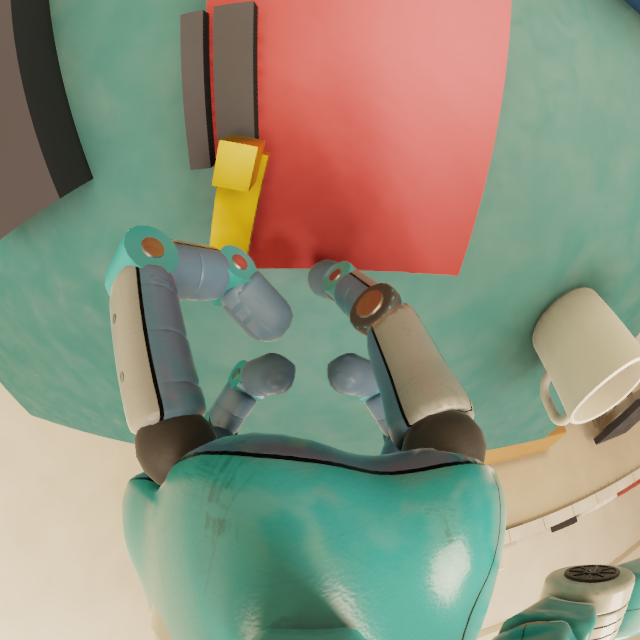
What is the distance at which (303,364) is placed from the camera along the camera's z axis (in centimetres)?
25.7

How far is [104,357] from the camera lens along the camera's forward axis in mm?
257

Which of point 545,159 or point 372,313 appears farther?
point 545,159

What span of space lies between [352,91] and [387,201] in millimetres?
45

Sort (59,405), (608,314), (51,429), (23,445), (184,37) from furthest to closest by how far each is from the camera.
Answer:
(51,429) → (23,445) → (59,405) → (608,314) → (184,37)

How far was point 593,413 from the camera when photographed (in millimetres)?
184

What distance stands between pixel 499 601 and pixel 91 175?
224.5 cm

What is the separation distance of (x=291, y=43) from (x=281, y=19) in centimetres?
1.0

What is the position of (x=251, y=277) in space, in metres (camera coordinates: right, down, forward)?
(-0.020, -0.012, 0.083)

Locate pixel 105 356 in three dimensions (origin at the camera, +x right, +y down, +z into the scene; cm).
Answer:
(-22.5, 3.8, 25.6)

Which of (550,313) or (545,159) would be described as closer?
(545,159)

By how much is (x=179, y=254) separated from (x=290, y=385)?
6.3 cm

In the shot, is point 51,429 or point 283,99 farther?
point 51,429

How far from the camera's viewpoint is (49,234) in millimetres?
160

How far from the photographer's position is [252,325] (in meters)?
0.084

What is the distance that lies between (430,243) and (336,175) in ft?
0.165

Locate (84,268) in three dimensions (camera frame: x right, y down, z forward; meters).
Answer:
(-0.189, -0.041, 0.184)

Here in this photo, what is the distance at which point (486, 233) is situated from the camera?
17.1 centimetres

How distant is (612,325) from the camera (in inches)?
6.07

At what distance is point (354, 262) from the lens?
128 mm

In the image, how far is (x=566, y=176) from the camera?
0.445 feet

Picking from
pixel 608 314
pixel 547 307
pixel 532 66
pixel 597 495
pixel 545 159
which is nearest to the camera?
pixel 532 66

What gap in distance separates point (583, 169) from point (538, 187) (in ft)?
0.149
